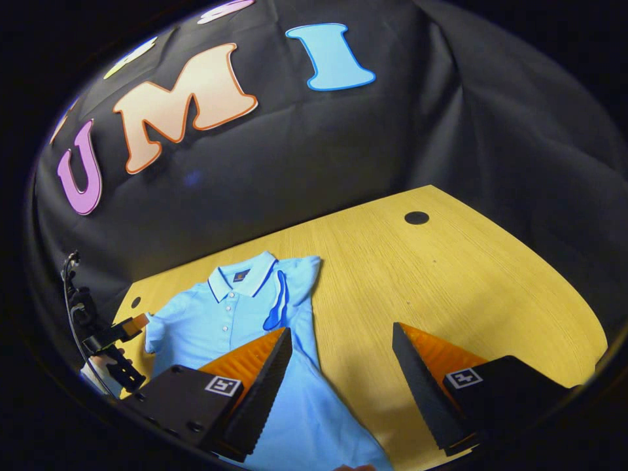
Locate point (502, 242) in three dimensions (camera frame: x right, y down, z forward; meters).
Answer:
(0.335, 0.011, 0.263)

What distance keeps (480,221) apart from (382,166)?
293mm

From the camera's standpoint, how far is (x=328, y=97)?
1.242 feet

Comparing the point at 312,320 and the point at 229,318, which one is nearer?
the point at 312,320

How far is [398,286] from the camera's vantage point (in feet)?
0.917

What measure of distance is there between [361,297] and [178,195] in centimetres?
48.0

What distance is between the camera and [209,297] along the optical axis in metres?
0.387

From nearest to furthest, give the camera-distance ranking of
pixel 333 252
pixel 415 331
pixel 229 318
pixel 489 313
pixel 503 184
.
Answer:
pixel 415 331, pixel 489 313, pixel 229 318, pixel 333 252, pixel 503 184

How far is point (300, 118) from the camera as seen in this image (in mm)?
399

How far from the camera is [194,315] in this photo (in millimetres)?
345

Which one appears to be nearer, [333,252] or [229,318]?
[229,318]

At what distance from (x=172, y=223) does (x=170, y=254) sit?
0.121 meters

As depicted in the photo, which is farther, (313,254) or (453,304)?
(313,254)

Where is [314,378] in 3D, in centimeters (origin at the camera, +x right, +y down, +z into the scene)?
(-0.6, 18.9, 19.2)

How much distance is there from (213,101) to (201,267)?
461 millimetres

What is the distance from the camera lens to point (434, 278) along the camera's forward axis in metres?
0.267

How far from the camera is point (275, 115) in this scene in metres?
0.385

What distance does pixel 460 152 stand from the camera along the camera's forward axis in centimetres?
50.7

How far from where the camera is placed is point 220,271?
0.445 m

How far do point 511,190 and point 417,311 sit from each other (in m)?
0.634

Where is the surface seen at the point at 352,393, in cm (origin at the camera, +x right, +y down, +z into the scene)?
(3.6, 19.9, 16.6)

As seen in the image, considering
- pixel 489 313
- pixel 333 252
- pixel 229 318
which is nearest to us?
pixel 489 313

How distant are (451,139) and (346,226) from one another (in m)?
0.475
